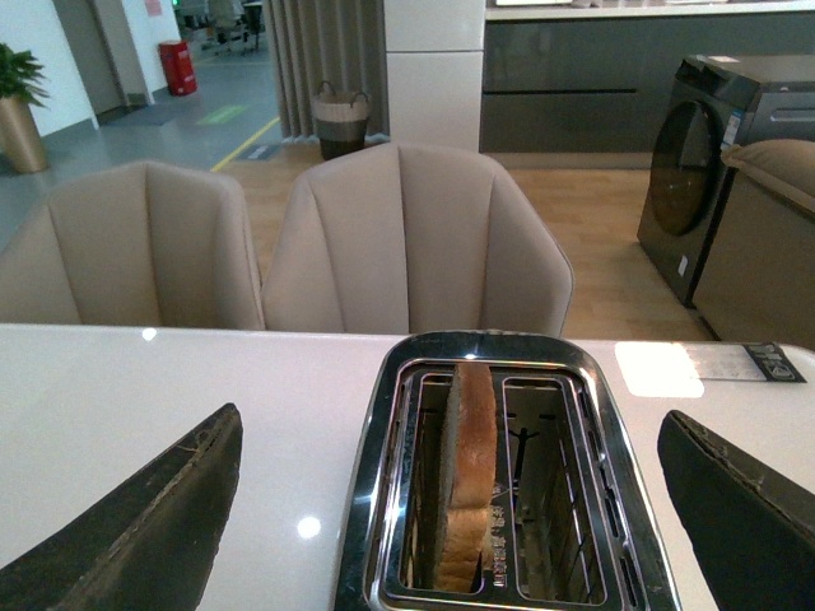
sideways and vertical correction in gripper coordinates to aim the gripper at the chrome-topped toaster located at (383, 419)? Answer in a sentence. Aligning the claw with the chrome-topped toaster located at (383, 419) in the end effector's frame takes 2.3 cm to the left and 14.1 cm down.
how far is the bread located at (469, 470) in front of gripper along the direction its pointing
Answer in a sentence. Along where the gripper points, the separation between its tips and the bread located at (469, 470) is 8.3 cm.
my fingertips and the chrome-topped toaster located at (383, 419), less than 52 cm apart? Yes
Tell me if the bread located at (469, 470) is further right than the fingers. Yes
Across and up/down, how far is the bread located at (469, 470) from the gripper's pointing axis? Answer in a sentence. Aligning the claw with the bread located at (469, 470) in the gripper's frame takes 1.9 cm to the right and 10.3 cm down.
